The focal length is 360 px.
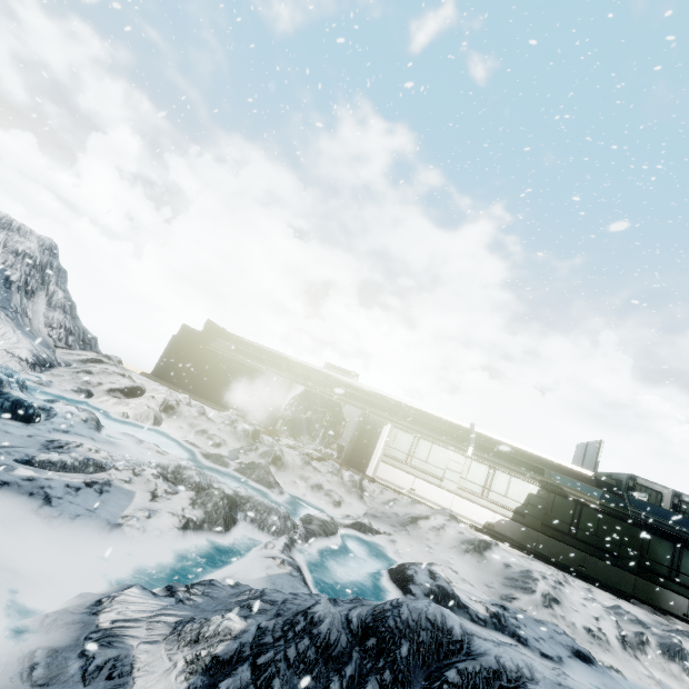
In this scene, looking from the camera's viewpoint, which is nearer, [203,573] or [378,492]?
[203,573]

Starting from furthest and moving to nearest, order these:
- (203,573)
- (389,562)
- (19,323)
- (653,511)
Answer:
1. (19,323)
2. (653,511)
3. (389,562)
4. (203,573)

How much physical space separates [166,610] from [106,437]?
7393mm

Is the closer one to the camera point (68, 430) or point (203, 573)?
point (203, 573)

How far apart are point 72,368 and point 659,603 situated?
81.7 feet

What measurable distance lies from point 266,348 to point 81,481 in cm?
1837

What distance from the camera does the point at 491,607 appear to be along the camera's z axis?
7.90 metres

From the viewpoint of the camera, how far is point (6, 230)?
58.5 ft

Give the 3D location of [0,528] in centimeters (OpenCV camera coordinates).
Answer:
(-398, 214, 416)

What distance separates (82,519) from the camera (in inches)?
193

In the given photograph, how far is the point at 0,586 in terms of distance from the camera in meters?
3.39

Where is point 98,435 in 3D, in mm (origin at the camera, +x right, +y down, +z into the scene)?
(-6171, 2295, 8997)

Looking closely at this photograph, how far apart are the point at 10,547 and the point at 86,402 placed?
10063mm

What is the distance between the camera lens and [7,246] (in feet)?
57.3

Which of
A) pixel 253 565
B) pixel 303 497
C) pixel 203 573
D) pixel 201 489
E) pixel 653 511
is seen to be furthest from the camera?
pixel 653 511

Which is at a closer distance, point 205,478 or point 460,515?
point 205,478

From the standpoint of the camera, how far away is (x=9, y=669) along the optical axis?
8.72ft

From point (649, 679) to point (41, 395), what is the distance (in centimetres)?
1815

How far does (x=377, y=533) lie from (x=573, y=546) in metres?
9.36

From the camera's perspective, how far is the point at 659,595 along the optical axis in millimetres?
13483

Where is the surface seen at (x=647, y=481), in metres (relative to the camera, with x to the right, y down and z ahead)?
(14.06, 6.41, 16.30)

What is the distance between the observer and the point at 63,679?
2593mm

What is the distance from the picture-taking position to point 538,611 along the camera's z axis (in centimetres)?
938
